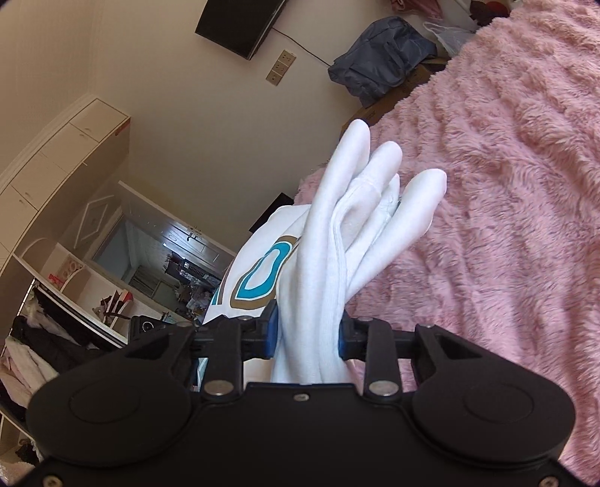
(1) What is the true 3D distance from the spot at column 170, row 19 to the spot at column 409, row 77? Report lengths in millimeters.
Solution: 1593 millimeters
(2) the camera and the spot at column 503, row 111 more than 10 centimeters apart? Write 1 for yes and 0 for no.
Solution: 1
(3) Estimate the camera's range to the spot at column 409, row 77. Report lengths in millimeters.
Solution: 1112 millimeters
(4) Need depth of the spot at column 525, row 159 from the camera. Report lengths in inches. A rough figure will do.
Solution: 9 inches
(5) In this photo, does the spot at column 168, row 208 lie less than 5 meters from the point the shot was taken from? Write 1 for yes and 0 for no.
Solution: 1
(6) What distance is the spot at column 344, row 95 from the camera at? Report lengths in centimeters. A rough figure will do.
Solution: 153 centimeters
